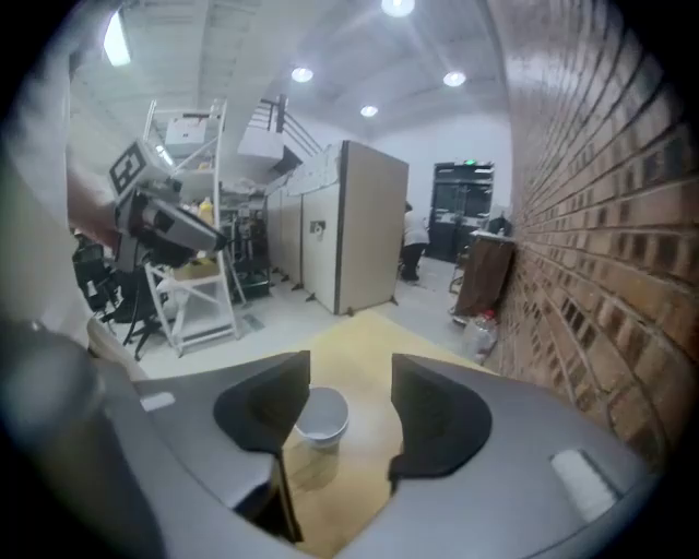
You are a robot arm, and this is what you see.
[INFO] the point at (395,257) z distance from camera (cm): 208
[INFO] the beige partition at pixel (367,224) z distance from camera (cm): 170
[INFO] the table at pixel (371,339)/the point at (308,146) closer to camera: table at pixel (371,339)
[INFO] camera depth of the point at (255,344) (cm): 132
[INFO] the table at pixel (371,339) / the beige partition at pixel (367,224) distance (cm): 142
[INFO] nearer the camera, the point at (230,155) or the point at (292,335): point at (292,335)
